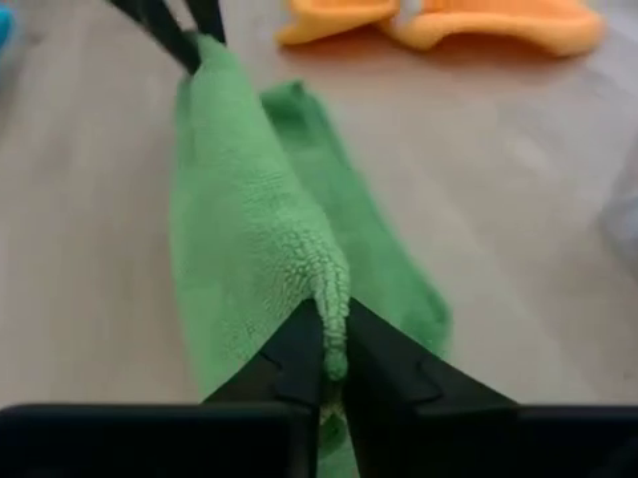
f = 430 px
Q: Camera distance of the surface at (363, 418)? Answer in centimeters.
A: I'd estimate 8.2 cm.
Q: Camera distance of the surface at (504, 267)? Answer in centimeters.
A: I'd estimate 18.6 cm.
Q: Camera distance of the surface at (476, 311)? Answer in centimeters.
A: I'd estimate 17.2 cm.
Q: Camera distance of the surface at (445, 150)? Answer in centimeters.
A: I'd estimate 23.7 cm.
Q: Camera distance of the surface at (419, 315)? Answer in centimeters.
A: I'd estimate 16.8 cm.
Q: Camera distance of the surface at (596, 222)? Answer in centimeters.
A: I'd estimate 20.1 cm.
